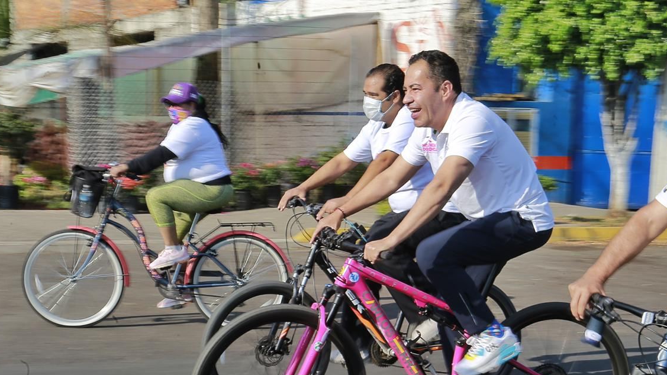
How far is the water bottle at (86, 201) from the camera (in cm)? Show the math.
Endpoints: (86, 184), (88, 218)
True size ≈ 25.1 cm
Size in pixels = √((88 - 86)² + (218 - 184)²) = 34 px
Focal length ≈ 890 px
Distance from the camera = focal length × true size / size in pixels = 890 × 25.1 / 34 = 657.0 cm
